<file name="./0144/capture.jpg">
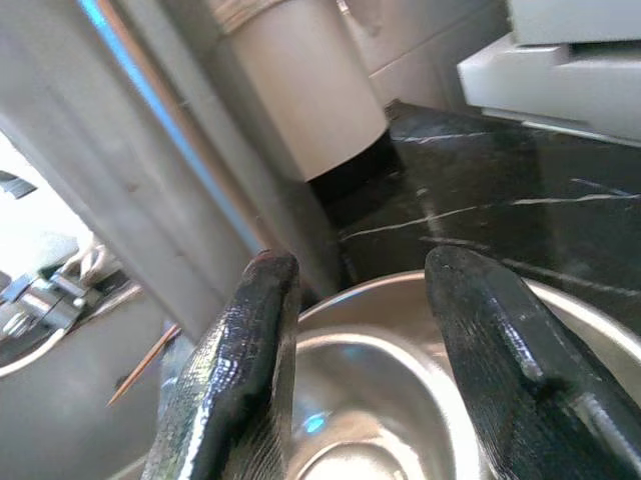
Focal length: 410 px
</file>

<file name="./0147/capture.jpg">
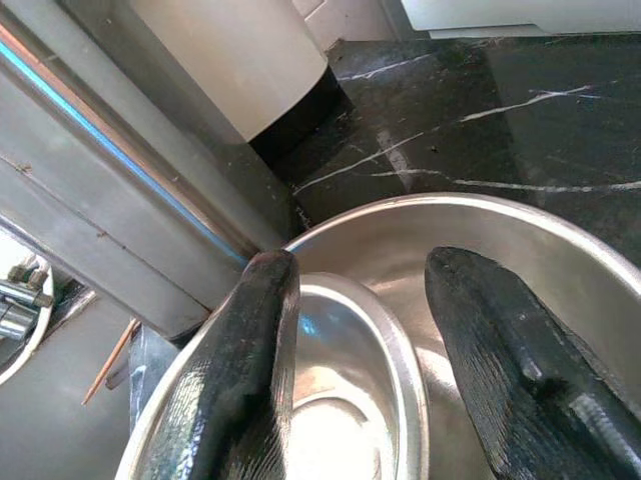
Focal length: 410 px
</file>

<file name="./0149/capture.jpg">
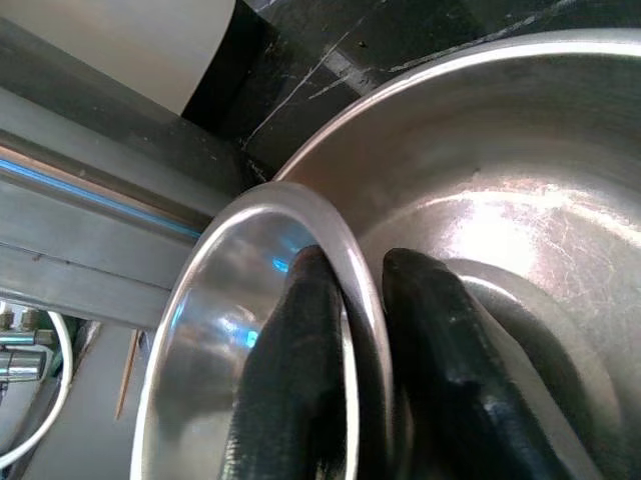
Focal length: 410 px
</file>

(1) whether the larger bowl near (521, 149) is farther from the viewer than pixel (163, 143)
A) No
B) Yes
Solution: A)
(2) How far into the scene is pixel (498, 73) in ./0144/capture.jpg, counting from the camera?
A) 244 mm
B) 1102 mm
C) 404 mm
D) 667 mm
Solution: C)
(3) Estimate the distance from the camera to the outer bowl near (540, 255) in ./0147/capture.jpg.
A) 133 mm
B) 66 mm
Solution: A)
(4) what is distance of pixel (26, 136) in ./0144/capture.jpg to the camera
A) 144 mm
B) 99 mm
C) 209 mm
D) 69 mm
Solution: C)
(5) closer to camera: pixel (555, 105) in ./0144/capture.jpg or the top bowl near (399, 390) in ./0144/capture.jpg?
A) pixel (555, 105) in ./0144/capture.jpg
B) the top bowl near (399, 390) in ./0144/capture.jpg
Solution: B)
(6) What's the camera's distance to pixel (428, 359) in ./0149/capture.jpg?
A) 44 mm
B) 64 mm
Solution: B)
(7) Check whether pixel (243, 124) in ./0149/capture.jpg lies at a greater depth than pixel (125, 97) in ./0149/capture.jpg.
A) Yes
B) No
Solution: A)
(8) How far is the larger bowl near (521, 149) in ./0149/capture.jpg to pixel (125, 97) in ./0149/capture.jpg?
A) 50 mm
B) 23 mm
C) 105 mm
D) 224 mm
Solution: D)
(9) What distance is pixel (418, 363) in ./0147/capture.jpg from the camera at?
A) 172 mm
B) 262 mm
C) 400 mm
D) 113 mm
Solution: D)
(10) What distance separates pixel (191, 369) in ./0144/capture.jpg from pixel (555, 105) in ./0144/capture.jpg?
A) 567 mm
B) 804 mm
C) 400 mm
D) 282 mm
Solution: C)
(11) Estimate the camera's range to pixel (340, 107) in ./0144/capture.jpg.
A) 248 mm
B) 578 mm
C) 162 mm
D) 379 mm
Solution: D)
